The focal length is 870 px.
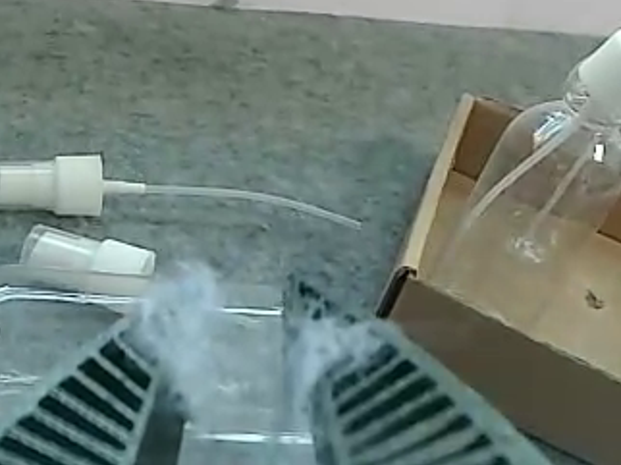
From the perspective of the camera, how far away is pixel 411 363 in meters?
0.11

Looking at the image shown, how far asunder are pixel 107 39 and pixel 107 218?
0.459 ft

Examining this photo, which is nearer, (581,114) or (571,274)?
(581,114)

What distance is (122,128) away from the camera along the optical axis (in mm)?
377

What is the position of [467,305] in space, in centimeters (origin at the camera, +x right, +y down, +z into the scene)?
(5.0, 2.3, 28.5)

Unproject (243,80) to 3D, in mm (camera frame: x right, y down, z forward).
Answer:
(-34, -78, 440)

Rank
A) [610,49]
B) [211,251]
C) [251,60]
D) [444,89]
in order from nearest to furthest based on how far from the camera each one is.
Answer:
[610,49] → [211,251] → [251,60] → [444,89]

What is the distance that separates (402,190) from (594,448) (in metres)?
0.15

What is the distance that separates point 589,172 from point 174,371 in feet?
0.66

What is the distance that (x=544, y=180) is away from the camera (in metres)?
0.29

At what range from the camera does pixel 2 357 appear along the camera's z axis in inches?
10.46

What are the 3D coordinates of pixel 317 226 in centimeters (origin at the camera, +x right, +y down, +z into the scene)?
(0.3, -0.2, 36.4)

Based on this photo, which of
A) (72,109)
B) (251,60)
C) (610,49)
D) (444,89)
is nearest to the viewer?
(610,49)

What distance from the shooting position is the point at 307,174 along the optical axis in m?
0.39

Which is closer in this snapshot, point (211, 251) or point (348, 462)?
point (348, 462)

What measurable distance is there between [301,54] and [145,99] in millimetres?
113

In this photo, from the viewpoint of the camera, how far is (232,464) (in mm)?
261

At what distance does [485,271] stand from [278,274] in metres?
0.08

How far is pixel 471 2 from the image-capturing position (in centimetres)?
57.1

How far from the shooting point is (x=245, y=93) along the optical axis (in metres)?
0.43

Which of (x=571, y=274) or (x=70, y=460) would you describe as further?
(x=571, y=274)

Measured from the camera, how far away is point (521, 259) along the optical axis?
1.134 feet

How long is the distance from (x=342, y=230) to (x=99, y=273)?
11.7 cm
